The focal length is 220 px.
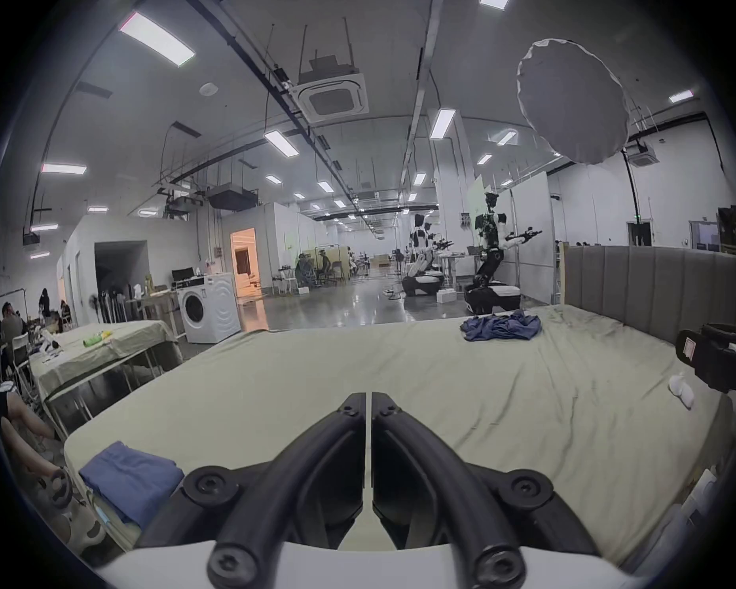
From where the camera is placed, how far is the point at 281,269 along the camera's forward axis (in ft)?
22.015

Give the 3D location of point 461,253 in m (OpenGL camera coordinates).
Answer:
(1.706, 0.743, -3.822)

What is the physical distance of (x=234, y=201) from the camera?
6001mm

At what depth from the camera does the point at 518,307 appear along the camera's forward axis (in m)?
2.393

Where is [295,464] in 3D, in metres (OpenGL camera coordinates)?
(-0.023, -0.054, -0.056)

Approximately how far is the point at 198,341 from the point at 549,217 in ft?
15.459

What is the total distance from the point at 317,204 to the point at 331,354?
7.818 meters

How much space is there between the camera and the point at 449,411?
0.411m

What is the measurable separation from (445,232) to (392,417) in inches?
257.96

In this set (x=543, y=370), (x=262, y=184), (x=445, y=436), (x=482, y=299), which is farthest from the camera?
(x=262, y=184)

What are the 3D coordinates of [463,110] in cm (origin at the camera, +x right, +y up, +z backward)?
(285.5, 553.0, -485.4)

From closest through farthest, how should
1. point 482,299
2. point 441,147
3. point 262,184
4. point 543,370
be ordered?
point 543,370 < point 482,299 < point 441,147 < point 262,184

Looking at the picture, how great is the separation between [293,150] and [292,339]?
4.811m

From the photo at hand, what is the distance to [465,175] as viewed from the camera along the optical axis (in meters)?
5.553

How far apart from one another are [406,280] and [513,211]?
2.329 meters

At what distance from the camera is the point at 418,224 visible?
4.245m

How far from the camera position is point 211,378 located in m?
0.612

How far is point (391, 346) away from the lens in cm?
81.6

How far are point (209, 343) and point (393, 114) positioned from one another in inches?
273.09

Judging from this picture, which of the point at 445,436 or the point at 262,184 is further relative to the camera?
the point at 262,184

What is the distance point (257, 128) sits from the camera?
12.772 ft

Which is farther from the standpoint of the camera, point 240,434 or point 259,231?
point 259,231
